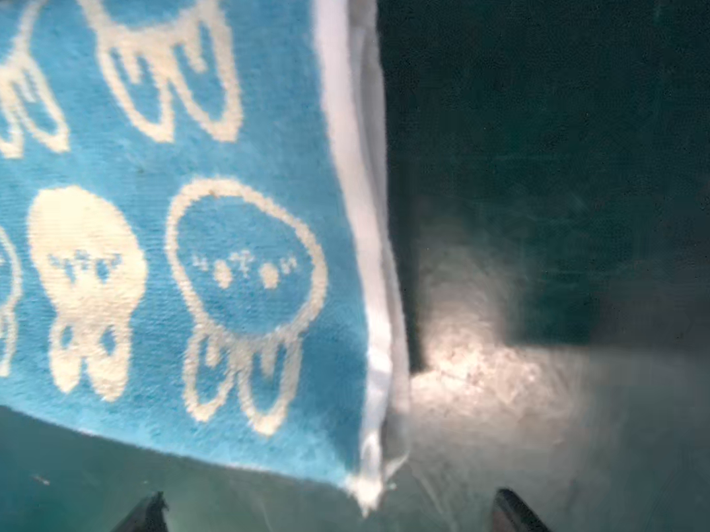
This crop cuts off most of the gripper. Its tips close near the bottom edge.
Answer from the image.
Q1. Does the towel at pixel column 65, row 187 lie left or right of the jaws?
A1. left

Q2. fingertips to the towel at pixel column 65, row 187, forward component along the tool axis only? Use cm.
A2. 6.1

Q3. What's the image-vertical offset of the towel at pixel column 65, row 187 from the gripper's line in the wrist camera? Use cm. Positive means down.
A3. -5.2

